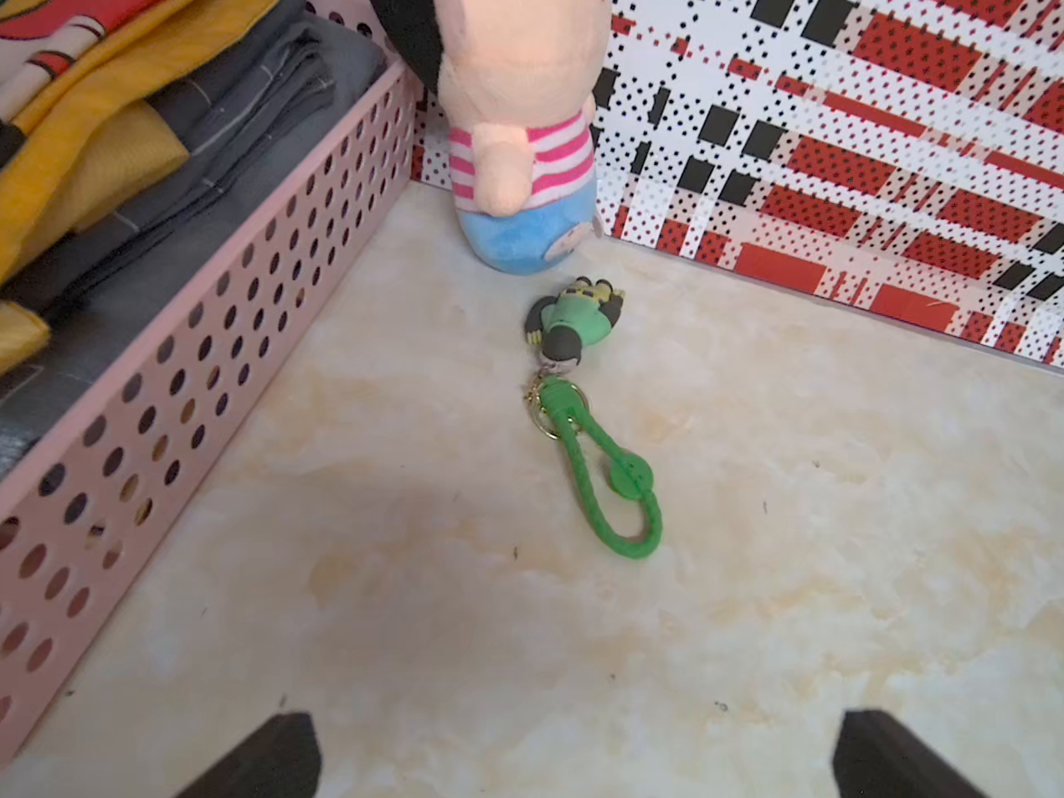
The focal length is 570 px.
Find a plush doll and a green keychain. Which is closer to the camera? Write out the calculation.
Plush doll: at (491, 0), depth ≈ 20.9 cm
Green keychain: at (575, 317), depth ≈ 29.2 cm
Compare the depths: 20.9 < 29.2
Answer: plush doll
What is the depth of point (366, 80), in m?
0.280
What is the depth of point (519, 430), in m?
0.273
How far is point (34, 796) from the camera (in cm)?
16.1
